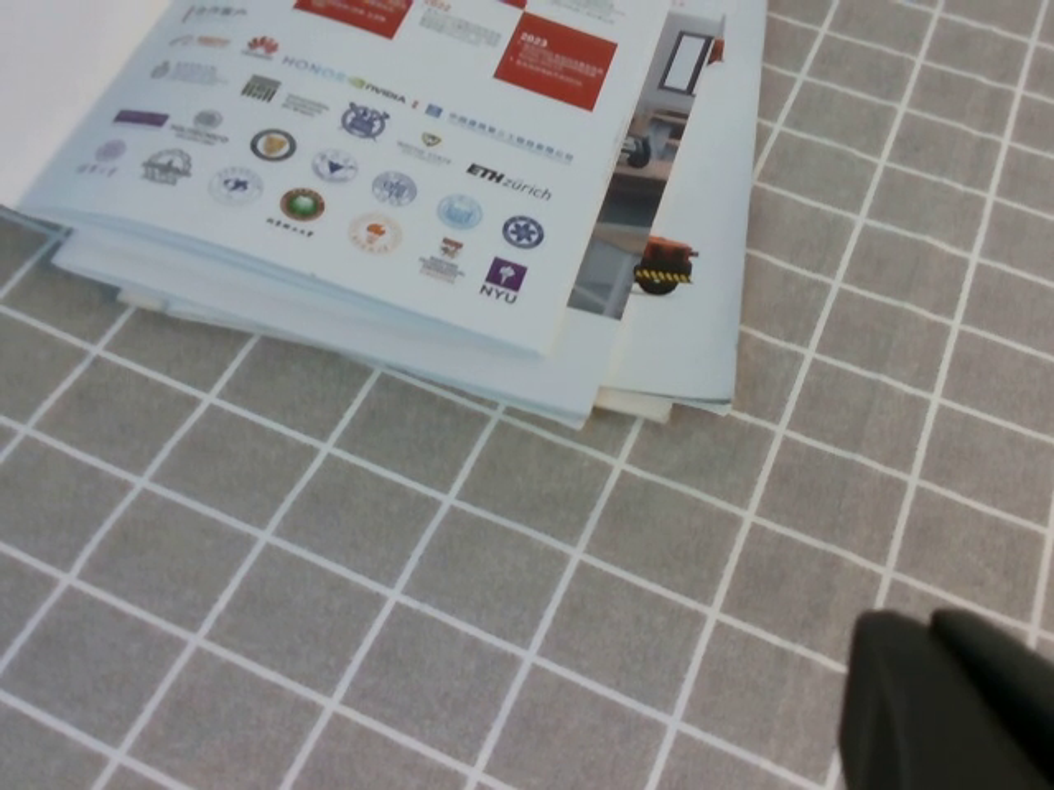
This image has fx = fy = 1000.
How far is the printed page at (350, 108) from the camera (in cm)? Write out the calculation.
Actual size ≈ 20.2 cm
Opposite edges: (141, 50), (607, 179)
Size in pixels = √((607 - 141)² + (179 - 50)²) = 484 px
Distance = focal length × actual size / size in pixels = 1000 × 20.2 / 484 = 41.7 cm
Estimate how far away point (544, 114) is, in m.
0.42
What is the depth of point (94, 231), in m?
0.38
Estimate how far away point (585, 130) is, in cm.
42.4
